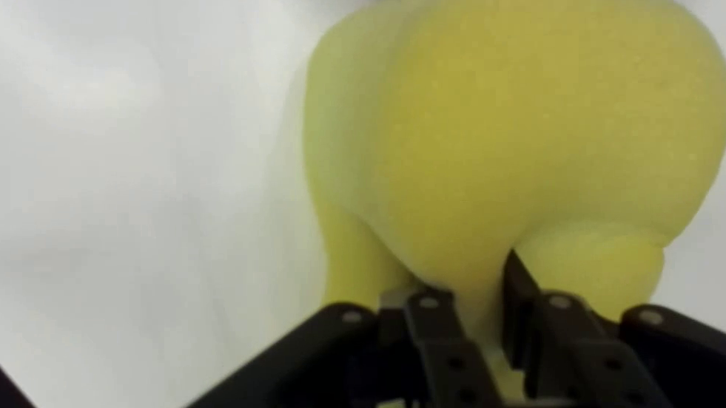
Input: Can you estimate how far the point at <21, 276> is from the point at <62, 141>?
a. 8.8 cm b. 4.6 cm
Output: b.
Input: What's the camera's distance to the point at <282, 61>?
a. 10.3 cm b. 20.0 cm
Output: b.
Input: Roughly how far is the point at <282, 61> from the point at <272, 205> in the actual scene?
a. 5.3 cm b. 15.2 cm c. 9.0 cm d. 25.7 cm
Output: a.
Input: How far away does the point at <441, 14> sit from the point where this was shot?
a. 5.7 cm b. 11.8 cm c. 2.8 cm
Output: b.
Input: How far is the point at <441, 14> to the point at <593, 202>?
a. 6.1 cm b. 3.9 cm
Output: a.
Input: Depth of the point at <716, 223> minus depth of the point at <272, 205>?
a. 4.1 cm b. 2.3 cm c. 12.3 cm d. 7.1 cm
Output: d.
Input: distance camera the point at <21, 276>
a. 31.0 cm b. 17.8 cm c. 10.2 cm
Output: b.
